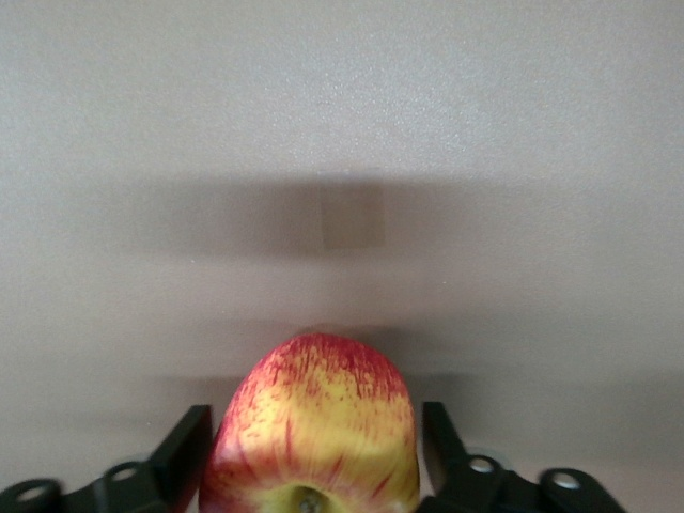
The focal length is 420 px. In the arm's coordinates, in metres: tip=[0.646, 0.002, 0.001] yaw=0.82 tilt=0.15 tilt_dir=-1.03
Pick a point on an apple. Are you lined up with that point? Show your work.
Apple: pixel (310, 428)
Spot straight below the gripper: (320, 408)
Error right in the image: about 0.004 m
Error up in the image: about 0.030 m (measured in the arm's xy plane; from this camera angle, the point appears below the landing spot)
Image right, in the arm's axes = (cos(yaw), sin(yaw)) = (cos(0.82), sin(0.82)) = (0.682, 0.731)
Image up, in the arm's axes = (-sin(yaw), cos(yaw)) = (-0.731, 0.682)
Move = error right * image right + error up * image up = 0.004 * (0.682, 0.731) + 0.030 * (-0.731, 0.682) = (-0.019, 0.023) m
New position = tip + move = (0.646, 0.002) + (-0.019, 0.023) = (0.627, 0.025) m
Length of the move = sqrt((-0.019)^2 + 0.023^2) = 0.030 m
Lined up (within 0.02 m)? 0.030 >= 0.02, so no
